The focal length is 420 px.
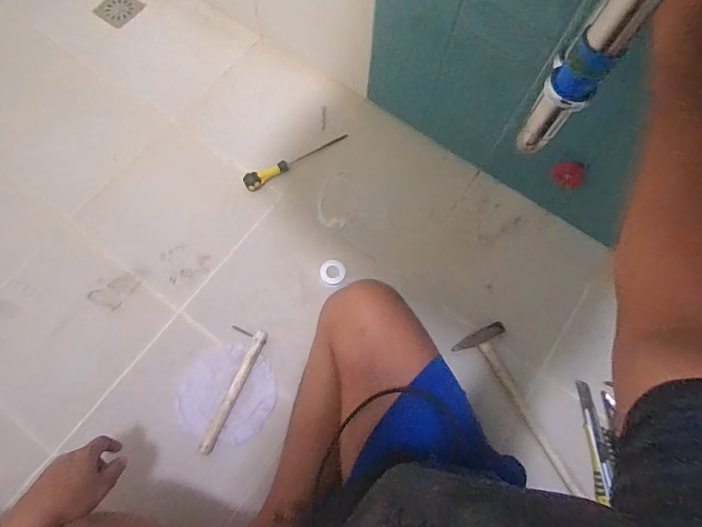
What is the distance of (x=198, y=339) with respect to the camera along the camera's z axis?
795 mm

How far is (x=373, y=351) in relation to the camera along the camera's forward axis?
634mm

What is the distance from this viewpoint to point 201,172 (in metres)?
0.90

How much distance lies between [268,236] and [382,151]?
314 mm

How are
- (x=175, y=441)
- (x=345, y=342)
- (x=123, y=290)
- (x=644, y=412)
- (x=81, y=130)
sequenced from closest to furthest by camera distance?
(x=644, y=412), (x=345, y=342), (x=175, y=441), (x=123, y=290), (x=81, y=130)

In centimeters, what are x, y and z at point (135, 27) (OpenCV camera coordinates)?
(-55.5, -60.8, 108.7)

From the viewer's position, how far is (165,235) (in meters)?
0.86

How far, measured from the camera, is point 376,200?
89.5 centimetres

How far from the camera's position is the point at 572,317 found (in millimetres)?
835

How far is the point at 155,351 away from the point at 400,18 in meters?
0.75

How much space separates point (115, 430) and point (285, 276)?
1.322 feet

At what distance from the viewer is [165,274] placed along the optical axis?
0.84 m

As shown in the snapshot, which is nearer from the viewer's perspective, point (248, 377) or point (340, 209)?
point (248, 377)

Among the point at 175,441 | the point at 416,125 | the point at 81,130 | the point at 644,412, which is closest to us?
the point at 644,412

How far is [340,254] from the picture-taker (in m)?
0.84

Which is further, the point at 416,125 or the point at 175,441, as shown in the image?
the point at 416,125

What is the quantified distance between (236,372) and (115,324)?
0.29 m

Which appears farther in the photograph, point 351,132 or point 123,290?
point 351,132

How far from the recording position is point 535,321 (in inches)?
33.20

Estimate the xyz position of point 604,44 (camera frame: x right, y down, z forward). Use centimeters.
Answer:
(19.2, -16.6, 31.8)

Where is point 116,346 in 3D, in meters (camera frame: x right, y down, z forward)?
(-0.486, 0.172, 0.872)

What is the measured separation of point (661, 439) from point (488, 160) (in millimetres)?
718

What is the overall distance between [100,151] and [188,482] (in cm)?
73.7
